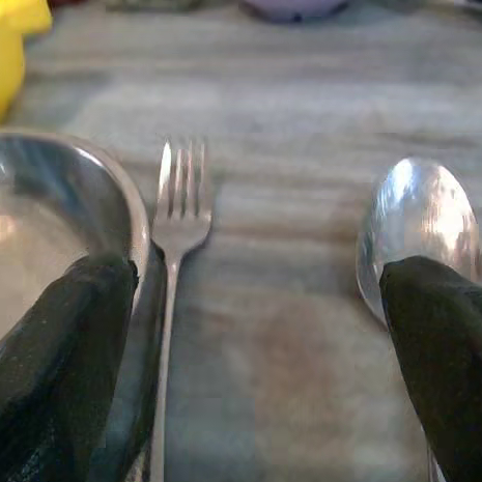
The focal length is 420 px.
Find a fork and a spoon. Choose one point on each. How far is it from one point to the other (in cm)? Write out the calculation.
Fork: at (173, 271), depth ≈ 14.8 cm
Spoon: at (419, 233), depth ≈ 13.3 cm
Gap in the image plane ≈ 8.0 cm
Depth gap = 14.8 - 13.3 = 1.5 cm
Straight-line distance = √(gap in the image plane² + depth gap²) = √(8.0² + 1.5²) = 8.1 cm
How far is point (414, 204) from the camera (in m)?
0.134
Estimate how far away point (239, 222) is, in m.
0.165
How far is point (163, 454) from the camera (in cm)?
10.7
